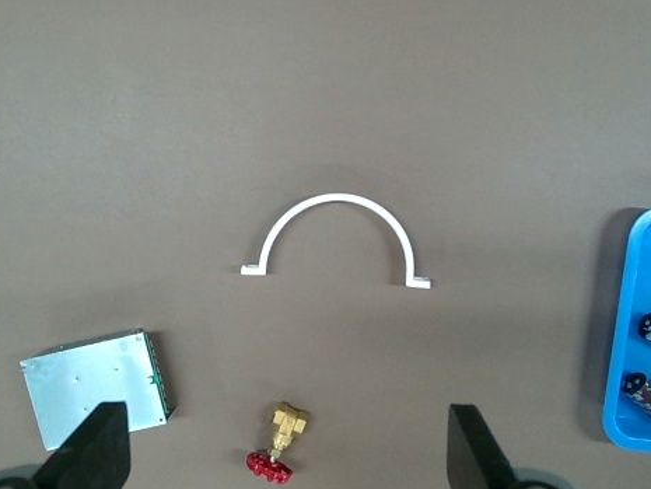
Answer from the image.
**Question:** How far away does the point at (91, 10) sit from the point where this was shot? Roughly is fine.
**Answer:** About 55 cm

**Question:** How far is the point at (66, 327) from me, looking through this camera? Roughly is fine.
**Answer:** About 58 cm

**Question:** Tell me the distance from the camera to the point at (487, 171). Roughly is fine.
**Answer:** About 58 cm

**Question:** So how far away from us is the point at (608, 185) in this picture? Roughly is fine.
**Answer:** About 59 cm

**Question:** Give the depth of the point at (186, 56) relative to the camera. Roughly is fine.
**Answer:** About 56 cm

